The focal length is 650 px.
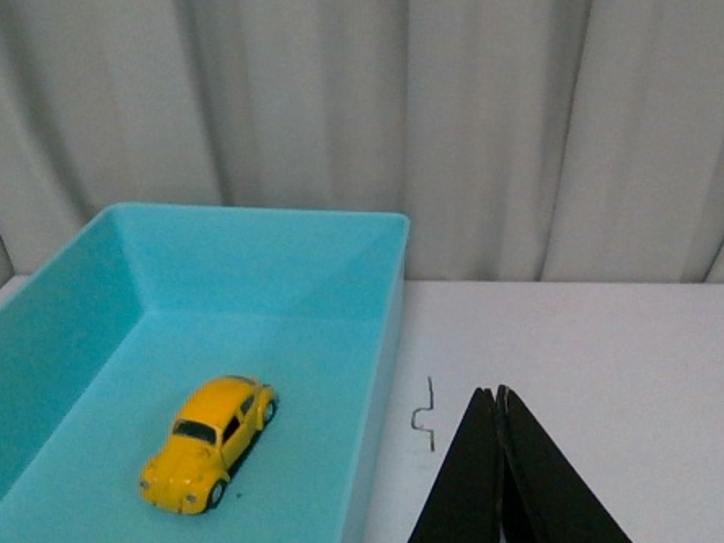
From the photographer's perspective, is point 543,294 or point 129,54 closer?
point 129,54

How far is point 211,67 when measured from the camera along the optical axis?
19.76 inches

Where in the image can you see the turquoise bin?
(375,343)

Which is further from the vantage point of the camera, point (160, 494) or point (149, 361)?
point (149, 361)

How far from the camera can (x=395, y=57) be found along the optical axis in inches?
19.12

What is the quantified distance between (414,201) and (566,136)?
0.134m

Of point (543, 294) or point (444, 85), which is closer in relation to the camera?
point (444, 85)

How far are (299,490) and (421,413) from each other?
0.338 ft

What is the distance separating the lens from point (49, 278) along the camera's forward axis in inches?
18.07

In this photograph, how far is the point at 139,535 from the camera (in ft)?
1.279

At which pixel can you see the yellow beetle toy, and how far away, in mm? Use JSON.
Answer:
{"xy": [209, 445], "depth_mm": 401}

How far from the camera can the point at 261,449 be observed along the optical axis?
435mm

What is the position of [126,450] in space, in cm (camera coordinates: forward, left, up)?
(44.5, 15.4, -11.8)

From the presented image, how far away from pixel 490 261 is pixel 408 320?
3.79 inches

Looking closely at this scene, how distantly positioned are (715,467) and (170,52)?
1.549 ft

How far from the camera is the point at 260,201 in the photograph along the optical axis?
0.564 meters

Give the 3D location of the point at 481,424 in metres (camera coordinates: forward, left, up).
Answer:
(0.087, -0.016, -0.021)

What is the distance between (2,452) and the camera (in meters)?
0.418

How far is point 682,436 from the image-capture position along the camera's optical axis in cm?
43.4
